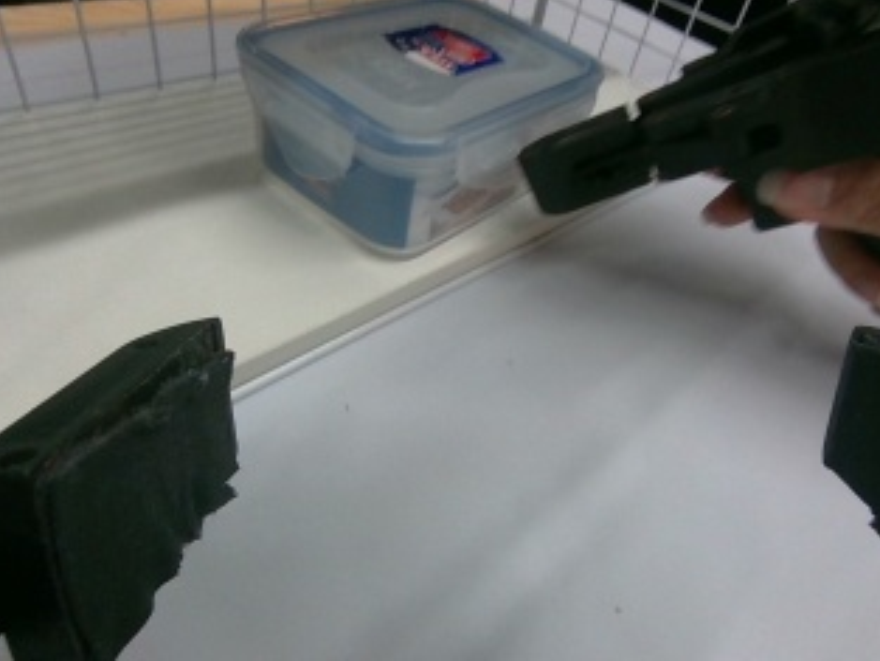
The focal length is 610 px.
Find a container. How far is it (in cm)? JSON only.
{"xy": [420, 113], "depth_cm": 19.6}
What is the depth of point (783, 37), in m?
0.19
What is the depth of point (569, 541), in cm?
17.1
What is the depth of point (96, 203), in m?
0.21
